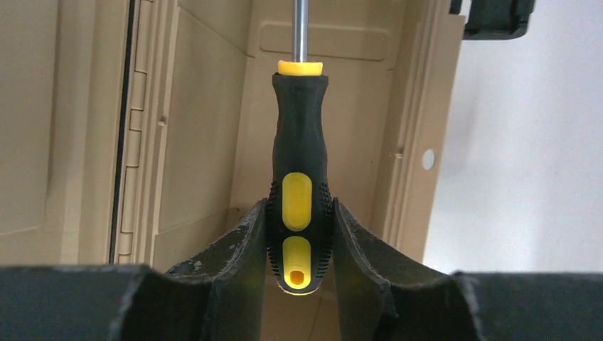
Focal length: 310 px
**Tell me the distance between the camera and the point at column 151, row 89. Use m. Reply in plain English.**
Depth: 0.257 meters.

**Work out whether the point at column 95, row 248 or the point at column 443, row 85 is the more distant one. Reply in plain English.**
I think the point at column 95, row 248.

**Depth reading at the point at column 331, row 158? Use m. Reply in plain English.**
Depth: 0.403 meters.

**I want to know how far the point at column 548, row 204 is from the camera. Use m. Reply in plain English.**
About 0.361 meters from the camera.

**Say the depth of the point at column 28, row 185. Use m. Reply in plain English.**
That's 0.204 meters.

